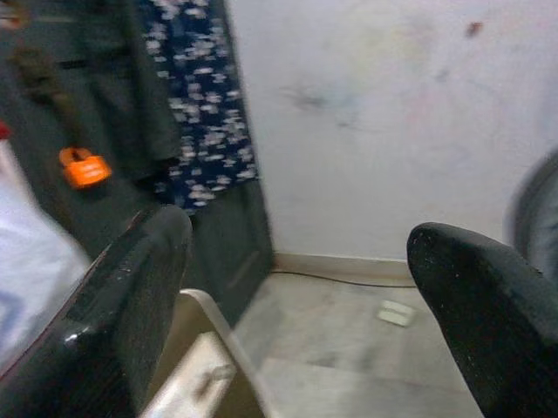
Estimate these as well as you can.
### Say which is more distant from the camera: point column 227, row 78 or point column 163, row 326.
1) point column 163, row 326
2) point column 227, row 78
2

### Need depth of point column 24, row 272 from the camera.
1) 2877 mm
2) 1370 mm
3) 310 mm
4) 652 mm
3

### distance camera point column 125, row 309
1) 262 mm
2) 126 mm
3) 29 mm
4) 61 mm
4

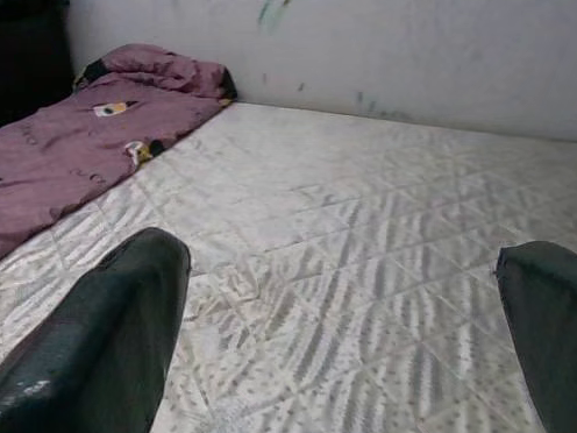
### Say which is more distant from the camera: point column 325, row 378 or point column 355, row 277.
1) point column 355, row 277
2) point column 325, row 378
1

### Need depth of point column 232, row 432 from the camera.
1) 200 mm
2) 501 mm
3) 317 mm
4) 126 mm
2

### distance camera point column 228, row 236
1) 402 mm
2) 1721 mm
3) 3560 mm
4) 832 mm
4

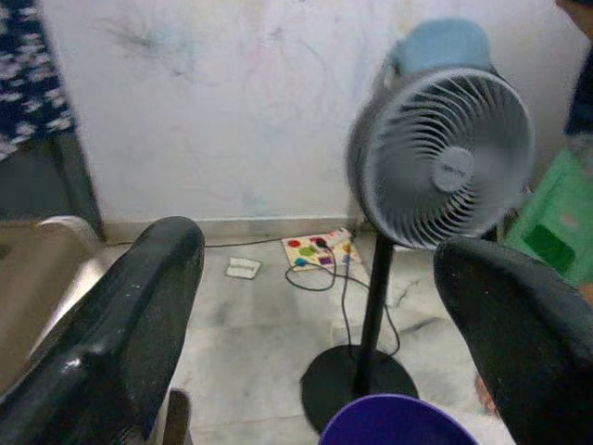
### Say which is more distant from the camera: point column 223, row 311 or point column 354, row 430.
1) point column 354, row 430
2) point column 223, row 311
2

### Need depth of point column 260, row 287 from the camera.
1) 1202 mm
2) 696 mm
1

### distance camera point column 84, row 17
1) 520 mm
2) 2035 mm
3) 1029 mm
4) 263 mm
3

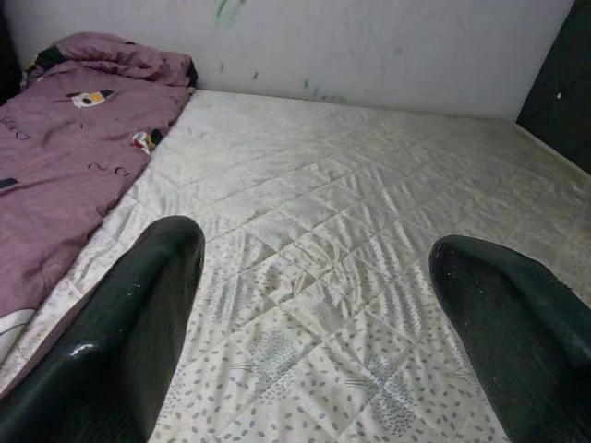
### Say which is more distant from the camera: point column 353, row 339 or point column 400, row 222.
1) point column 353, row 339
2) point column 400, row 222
2

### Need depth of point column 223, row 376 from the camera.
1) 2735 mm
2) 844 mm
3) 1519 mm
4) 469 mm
4

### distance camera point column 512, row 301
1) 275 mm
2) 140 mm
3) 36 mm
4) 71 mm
4

